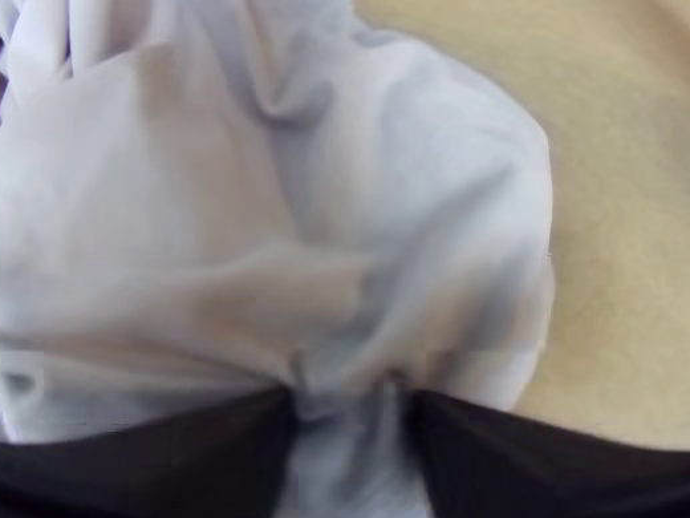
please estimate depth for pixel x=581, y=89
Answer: 18.0 cm
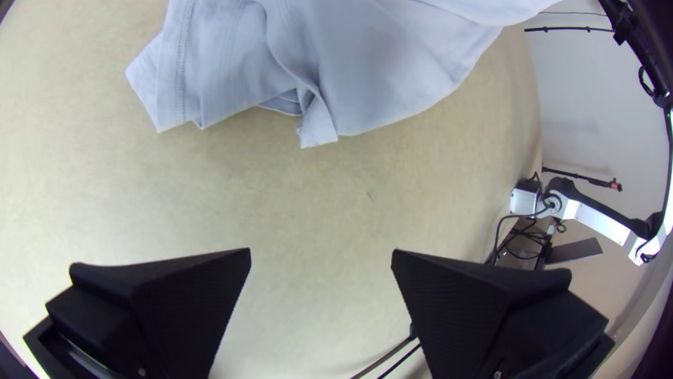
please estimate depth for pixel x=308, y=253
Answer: 20.0 cm
